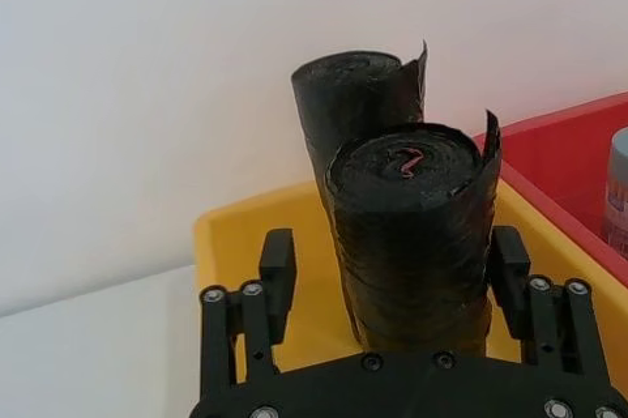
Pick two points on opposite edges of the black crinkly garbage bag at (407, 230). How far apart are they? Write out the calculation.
Actual size ≈ 4.4 cm
Edges: (334, 228), (490, 234)
Size in pixels = √((490 − 334)² + (234 − 228)²) = 156 px
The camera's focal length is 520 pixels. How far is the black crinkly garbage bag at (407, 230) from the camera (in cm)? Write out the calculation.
Depth = focal length × actual size / size in pixels = 520 × 4.4 / 156 = 14.7 cm
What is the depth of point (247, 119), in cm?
36.6
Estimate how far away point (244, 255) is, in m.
0.326
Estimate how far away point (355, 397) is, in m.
0.090
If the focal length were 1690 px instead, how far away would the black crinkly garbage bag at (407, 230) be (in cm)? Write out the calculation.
Depth = focal length × actual size / size in pixels = 1690 × 4.4 / 156 = 47.7 cm
